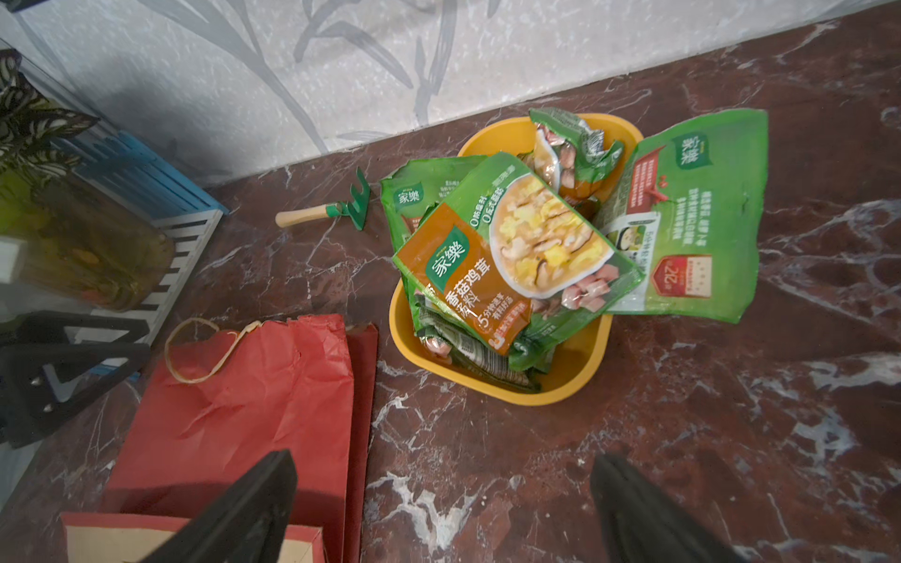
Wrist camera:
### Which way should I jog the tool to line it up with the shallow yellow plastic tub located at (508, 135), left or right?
Right.

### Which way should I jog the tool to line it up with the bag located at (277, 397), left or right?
Left.

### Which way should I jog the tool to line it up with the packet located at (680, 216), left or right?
Right.

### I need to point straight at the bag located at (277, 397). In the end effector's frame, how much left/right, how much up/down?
Left by 16.8 cm / down by 15.3 cm.

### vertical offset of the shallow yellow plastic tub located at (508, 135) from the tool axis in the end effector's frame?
Up by 7.0 cm.

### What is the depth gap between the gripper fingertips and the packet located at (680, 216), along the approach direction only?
Approximately 12.2 cm.

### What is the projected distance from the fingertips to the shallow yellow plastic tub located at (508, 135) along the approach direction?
Approximately 29.0 cm.

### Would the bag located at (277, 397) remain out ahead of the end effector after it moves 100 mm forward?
Yes.

